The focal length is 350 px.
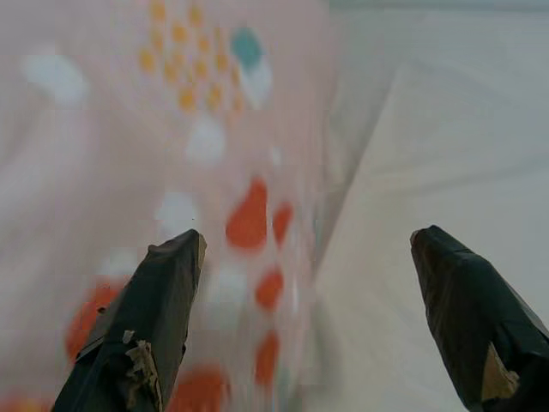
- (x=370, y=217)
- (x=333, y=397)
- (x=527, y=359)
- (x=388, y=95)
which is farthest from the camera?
(x=388, y=95)

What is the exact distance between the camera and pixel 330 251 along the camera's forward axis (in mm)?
314

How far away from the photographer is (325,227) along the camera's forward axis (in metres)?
0.33

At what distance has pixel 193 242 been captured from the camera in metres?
0.10

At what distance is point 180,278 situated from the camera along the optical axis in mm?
86

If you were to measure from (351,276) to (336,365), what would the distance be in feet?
0.24

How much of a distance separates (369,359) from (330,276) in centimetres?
6.9

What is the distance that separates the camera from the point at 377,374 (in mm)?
254

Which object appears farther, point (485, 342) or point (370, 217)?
point (370, 217)

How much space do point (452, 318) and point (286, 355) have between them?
0.652ft

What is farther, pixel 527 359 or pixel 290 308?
pixel 290 308

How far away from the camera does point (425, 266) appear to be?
0.10m

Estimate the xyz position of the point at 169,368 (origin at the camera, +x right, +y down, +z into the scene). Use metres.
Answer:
(-0.022, 0.036, 0.076)

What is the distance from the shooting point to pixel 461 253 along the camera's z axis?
86 millimetres

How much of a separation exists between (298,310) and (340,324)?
1.37 inches

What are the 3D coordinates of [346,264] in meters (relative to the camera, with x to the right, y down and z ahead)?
(0.065, 0.054, 0.310)

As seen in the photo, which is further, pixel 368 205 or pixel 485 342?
pixel 368 205

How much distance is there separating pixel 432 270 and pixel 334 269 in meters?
0.22

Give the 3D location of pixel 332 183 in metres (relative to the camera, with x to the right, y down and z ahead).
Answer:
(0.063, -0.021, 0.374)

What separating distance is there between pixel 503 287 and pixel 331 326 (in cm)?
21.7

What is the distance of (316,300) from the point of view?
28.6 centimetres

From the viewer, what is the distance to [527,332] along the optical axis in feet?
0.21

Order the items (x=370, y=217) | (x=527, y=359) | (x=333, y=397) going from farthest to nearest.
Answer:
(x=370, y=217), (x=333, y=397), (x=527, y=359)
